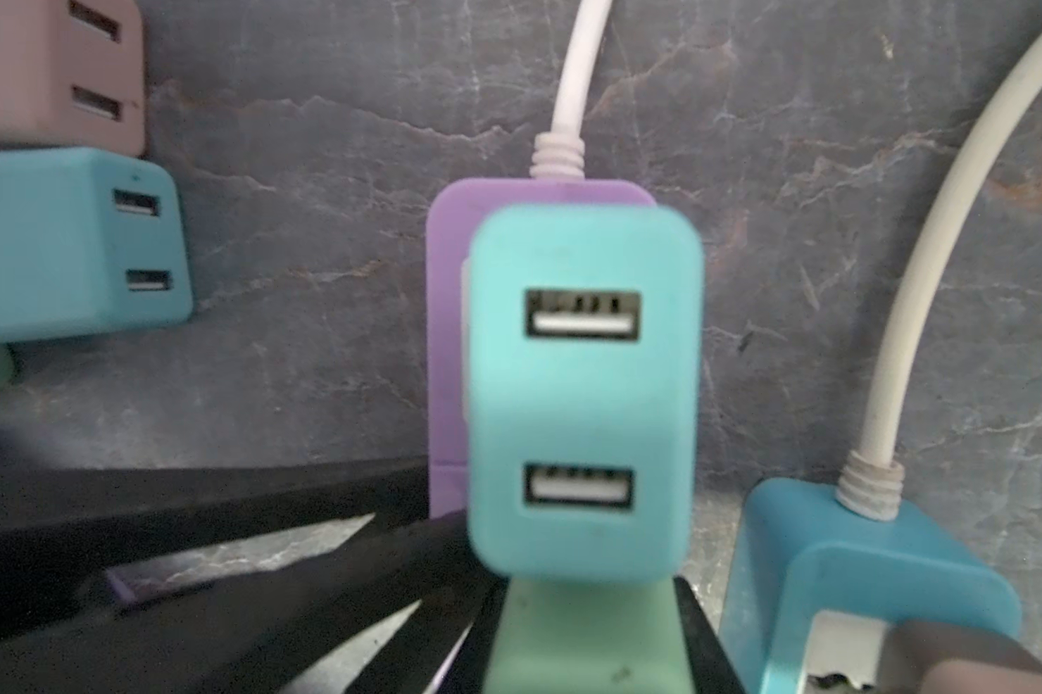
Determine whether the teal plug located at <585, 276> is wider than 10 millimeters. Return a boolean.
True
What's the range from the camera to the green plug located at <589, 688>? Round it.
5 centimeters
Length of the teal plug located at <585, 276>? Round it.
4 centimeters
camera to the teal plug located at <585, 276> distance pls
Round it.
5 centimeters
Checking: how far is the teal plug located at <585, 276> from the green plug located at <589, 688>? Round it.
4 centimeters
